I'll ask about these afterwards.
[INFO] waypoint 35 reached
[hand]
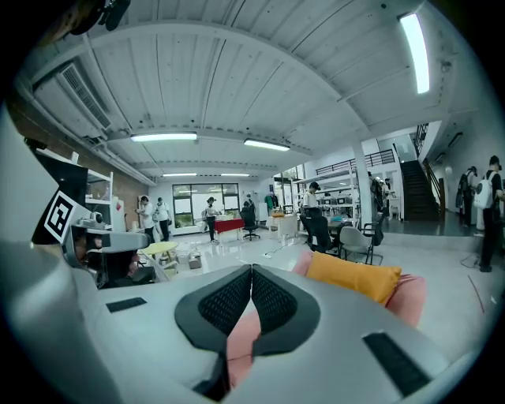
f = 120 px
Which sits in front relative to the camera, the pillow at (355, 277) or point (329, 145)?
pillow at (355, 277)
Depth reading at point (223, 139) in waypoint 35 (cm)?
236
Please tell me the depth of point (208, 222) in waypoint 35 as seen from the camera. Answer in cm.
381
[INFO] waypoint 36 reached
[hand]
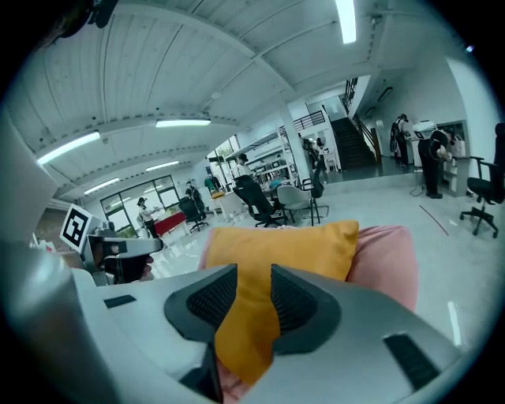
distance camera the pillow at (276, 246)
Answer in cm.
21
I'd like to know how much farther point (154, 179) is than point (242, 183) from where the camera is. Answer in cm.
257
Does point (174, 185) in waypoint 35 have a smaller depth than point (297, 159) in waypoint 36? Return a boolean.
false
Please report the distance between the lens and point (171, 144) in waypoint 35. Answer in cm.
249
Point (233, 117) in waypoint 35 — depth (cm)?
198
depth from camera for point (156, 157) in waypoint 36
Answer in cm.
312
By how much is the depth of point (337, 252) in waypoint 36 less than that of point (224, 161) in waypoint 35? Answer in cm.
396
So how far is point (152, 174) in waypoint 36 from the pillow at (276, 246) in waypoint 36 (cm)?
601
